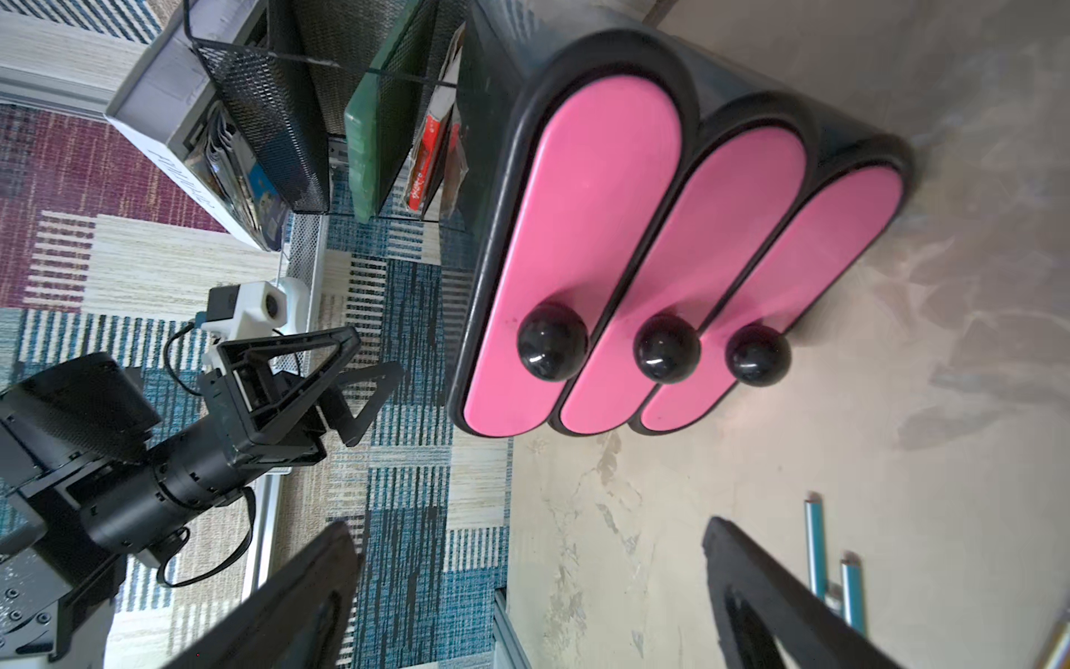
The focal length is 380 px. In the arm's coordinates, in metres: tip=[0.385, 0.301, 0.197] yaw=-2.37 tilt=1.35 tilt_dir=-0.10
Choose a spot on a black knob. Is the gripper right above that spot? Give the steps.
Black knob: pixel (666, 349)
Going straight down, the gripper lands at: (958, 529)
Offset right in the image ≈ -0.033 m
Offset up in the image ≈ 0.068 m
Image right, in the arm's axes = (cos(yaw), sin(yaw)) = (cos(-2.37), sin(-2.37)) = (-0.717, -0.697)
Image up, in the arm's axes = (-sin(yaw), cos(yaw)) = (0.697, -0.717)
Move = offset right · image right + offset up · image up = -0.033 · (-0.717, -0.697) + 0.068 · (0.697, -0.717) = (0.071, -0.026) m
Goal = tip + move = (0.385, 0.301) + (0.071, -0.026) = (0.456, 0.275) m
Length of the move = √(0.071² + (-0.026)²) = 0.076 m
Lined up (within 0.02 m)? 0.076 ≥ 0.02, so no
